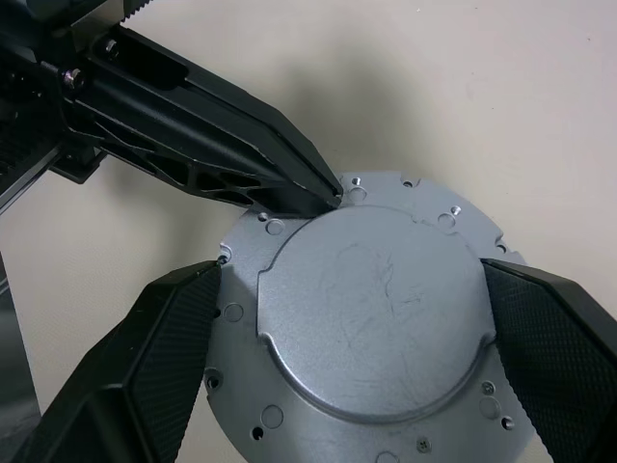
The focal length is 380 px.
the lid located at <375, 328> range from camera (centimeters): 8.7
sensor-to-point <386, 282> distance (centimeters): 9.2
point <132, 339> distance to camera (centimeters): 6.2
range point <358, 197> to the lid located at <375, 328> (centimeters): 3.8
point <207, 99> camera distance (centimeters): 9.0
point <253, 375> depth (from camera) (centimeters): 8.5
